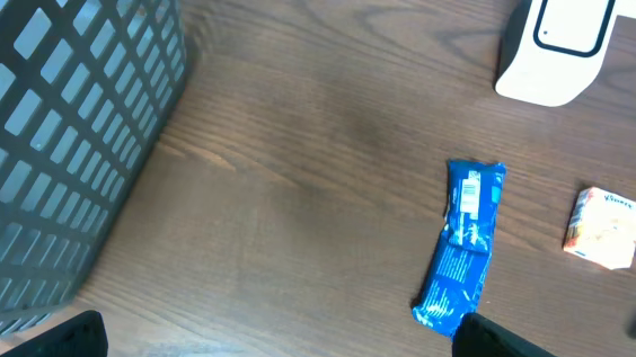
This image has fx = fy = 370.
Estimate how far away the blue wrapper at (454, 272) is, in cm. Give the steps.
Actual span ≈ 19.0 cm
Opposite edges: (439, 332), (482, 163)
Span in the image = √((482 − 439)² + (332 − 163)²) = 174 px
Distance = focal length × actual span / span in the image = 370 × 19.0 / 174 = 40.4 cm
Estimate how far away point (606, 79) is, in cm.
45.7
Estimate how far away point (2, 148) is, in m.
0.197
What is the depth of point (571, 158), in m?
0.429
